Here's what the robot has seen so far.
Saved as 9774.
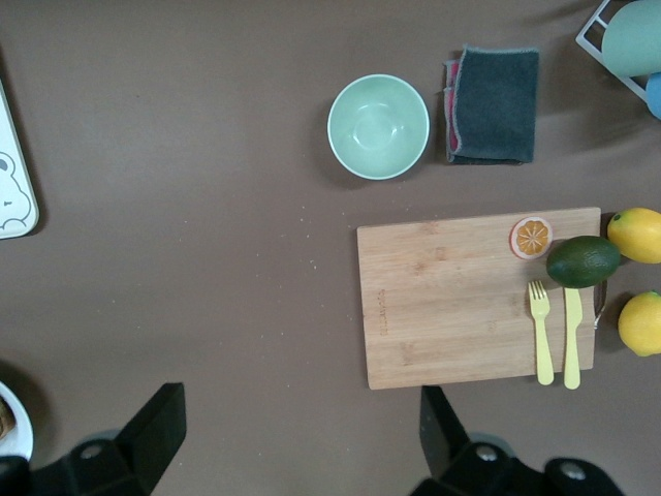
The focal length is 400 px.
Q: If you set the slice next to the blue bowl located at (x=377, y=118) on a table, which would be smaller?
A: slice
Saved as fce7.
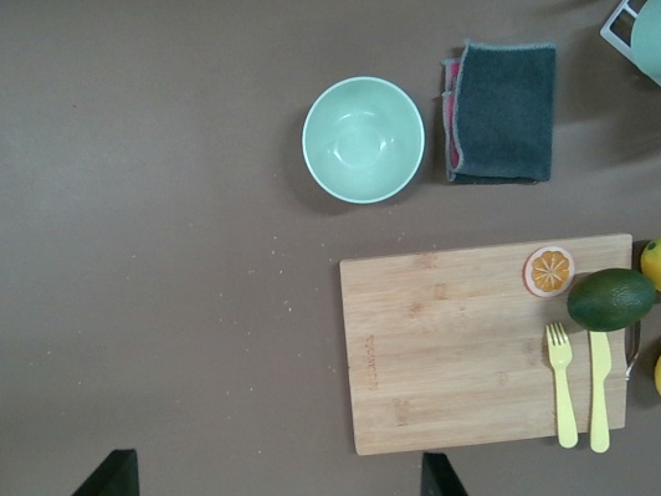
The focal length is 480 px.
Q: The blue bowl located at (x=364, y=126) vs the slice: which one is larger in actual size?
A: blue bowl
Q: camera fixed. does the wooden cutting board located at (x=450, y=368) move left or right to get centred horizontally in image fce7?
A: left
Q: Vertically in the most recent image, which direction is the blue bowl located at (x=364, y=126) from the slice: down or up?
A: up
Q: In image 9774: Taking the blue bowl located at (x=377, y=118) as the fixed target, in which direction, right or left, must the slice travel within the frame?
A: left
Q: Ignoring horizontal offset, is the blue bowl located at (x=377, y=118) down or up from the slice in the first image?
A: up
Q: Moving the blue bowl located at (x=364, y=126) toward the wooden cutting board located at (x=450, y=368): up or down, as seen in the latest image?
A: down
